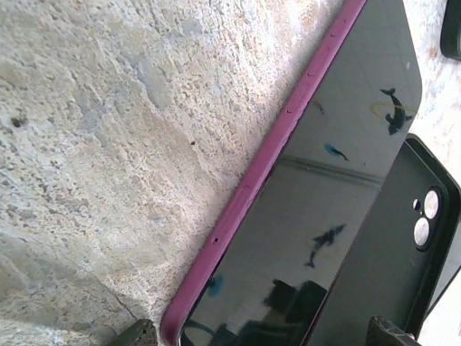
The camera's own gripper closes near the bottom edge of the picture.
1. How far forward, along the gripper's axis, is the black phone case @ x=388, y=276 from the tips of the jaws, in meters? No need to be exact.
0.09 m
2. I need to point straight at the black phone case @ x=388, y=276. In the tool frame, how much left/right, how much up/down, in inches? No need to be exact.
3 in to the right and 2 in down
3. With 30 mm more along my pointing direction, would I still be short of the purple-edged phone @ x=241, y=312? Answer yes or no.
no
